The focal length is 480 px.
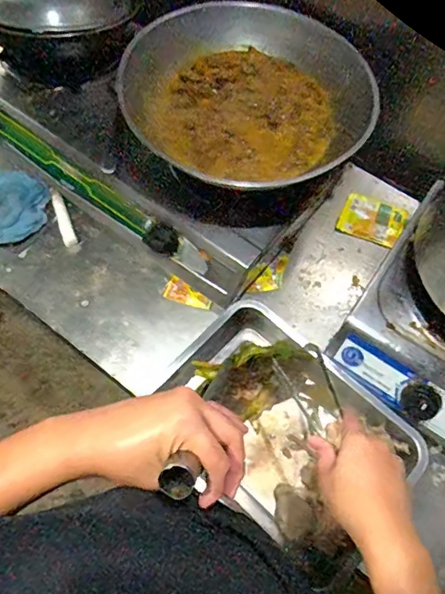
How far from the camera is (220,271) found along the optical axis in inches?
29.22

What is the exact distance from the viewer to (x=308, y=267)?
83.3 cm

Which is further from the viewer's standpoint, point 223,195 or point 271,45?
point 271,45

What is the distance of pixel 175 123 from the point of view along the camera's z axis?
2.458ft

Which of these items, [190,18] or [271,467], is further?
[190,18]

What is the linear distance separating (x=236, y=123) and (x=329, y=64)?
0.212m

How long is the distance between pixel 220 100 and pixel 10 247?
1.412ft

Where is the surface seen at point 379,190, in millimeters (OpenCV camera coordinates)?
(292, -198, 905)

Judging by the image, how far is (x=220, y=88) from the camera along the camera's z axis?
795mm

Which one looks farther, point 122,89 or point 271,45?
point 271,45

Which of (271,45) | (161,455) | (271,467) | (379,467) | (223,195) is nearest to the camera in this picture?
(161,455)

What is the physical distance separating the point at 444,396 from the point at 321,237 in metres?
0.336

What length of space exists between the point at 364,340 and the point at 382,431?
129mm

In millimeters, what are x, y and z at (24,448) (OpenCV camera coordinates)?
(-143, 110, 350)

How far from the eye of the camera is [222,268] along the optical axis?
742mm

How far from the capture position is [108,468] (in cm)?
34.3

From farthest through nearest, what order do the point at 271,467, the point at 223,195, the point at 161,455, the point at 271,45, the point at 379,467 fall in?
1. the point at 271,45
2. the point at 223,195
3. the point at 271,467
4. the point at 379,467
5. the point at 161,455

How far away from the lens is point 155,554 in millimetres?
292

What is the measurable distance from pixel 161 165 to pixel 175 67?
0.172m

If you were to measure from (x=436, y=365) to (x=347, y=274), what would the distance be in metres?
0.230

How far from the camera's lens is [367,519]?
394 millimetres

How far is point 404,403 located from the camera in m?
0.685

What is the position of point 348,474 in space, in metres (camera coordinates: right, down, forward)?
(0.110, 0.155, 0.424)
